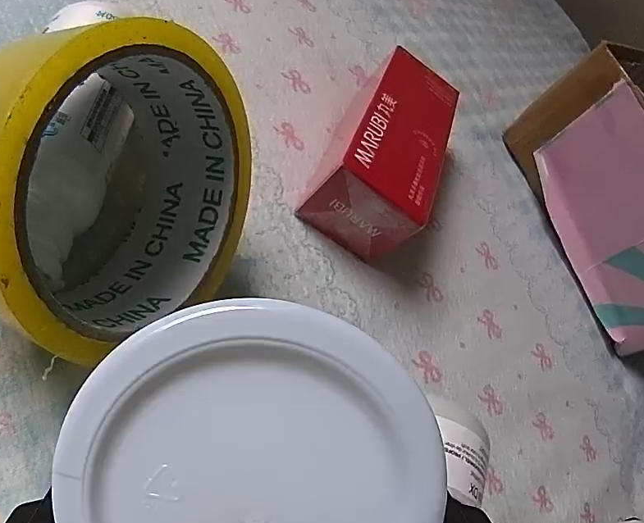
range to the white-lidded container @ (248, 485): 8 cm
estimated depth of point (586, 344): 28 cm
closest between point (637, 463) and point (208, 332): point (208, 332)
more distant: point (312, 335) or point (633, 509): point (633, 509)
